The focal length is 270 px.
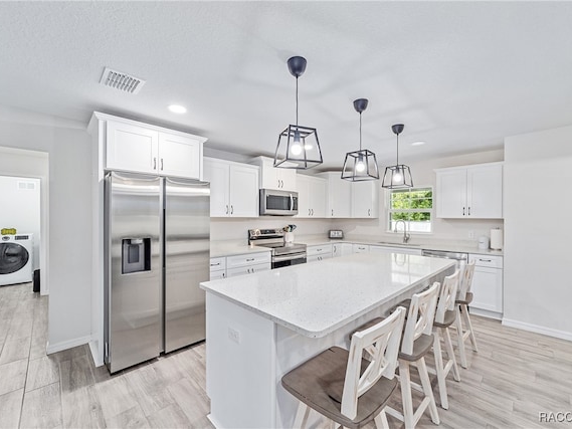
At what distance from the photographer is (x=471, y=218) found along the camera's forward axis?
4.14 meters

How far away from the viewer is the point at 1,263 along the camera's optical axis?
5.11 m

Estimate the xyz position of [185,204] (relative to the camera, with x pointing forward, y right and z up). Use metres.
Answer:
(2.85, -1.06, 0.11)

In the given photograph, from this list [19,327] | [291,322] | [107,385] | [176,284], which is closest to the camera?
[291,322]

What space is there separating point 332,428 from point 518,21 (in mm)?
2376

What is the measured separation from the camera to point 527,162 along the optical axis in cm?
330

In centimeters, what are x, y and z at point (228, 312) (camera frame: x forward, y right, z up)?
(166, -35, -61)

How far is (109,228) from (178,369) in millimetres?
1435

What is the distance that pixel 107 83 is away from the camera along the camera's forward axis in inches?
80.8

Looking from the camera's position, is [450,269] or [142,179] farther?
[450,269]

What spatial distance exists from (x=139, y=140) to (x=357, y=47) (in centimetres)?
221

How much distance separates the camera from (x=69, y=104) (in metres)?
2.44

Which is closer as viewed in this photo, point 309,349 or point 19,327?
point 309,349

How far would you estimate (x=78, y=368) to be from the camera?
2.51 m

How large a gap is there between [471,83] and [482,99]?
16.5 inches

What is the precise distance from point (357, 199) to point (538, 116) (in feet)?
9.84

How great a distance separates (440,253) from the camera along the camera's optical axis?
12.9ft

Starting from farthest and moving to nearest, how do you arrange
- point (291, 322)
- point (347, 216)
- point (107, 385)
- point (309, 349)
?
point (347, 216)
point (107, 385)
point (309, 349)
point (291, 322)

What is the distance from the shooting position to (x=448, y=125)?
2996 millimetres

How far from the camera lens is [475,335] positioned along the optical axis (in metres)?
3.14

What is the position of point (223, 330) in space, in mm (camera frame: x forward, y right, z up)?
(1705, -394, -735)

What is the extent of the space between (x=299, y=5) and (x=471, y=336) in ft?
10.7

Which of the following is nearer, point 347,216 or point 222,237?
point 222,237
